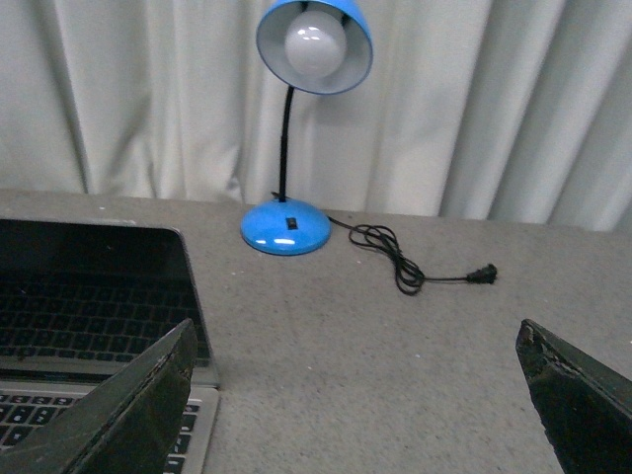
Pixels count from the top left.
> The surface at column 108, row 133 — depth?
That's 23.6 inches.
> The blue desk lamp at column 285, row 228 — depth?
That's 22.5 inches.
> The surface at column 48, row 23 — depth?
That's 21.2 inches.
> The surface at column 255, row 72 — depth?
That's 22.1 inches.
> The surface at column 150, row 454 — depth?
That's 3.1 inches.
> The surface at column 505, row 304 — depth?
That's 19.9 inches.
